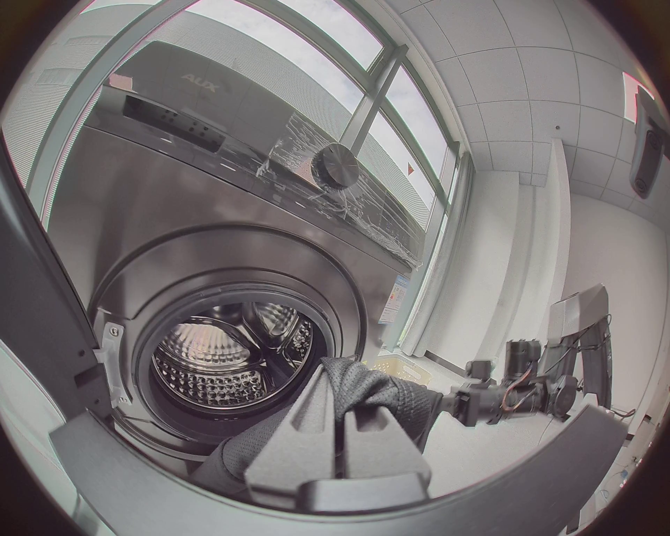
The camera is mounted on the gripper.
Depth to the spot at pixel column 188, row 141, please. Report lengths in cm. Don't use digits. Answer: Twelve centimetres.
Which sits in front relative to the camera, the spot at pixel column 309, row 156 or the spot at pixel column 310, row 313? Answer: The spot at pixel column 309, row 156.
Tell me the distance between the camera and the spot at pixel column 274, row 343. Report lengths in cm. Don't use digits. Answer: Fifty-eight centimetres.
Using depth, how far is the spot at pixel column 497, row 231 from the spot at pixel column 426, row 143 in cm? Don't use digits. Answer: One hundred forty-four centimetres.
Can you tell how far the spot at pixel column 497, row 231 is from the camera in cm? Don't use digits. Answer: One hundred eighty-three centimetres.
